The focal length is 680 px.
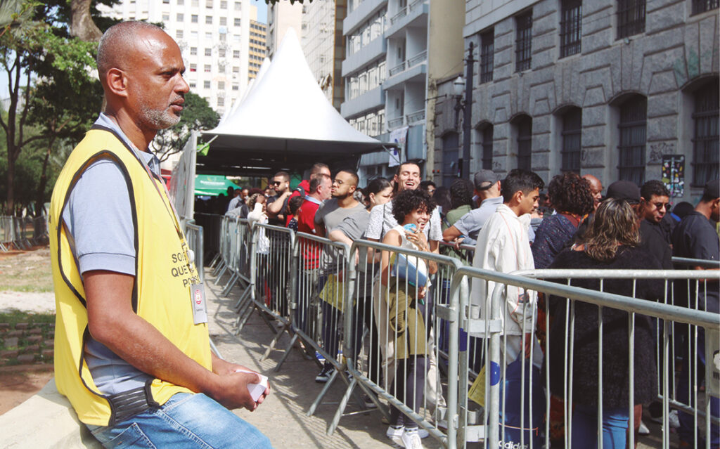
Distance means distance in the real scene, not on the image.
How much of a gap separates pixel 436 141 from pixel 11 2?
19094mm

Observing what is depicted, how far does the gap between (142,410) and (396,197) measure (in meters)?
3.43

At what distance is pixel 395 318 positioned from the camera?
14.4 ft

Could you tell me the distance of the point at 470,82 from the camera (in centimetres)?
1945

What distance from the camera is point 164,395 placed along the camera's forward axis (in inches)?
67.9

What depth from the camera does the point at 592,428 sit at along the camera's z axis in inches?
134

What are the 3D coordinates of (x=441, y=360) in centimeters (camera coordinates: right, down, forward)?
(71, 119, 596)

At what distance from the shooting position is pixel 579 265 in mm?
3725

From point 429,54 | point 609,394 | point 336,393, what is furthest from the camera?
point 429,54

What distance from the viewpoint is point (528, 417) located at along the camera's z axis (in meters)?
3.92

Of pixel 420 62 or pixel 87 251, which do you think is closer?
pixel 87 251

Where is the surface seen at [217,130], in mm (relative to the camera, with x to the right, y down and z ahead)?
(-2657, -1758, 12766)

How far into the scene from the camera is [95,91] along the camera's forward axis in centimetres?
2248

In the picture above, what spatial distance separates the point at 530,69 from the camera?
19047 millimetres

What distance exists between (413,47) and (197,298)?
1292 inches

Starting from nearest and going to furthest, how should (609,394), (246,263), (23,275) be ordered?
(609,394) < (246,263) < (23,275)

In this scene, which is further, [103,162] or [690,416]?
[690,416]

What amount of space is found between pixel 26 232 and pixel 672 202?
20986mm

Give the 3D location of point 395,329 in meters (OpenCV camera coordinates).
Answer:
(0.22, 0.66, 4.32)

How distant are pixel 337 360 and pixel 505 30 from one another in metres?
17.4

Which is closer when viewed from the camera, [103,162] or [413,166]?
[103,162]

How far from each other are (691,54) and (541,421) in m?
10.9

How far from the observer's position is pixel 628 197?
5.46 meters
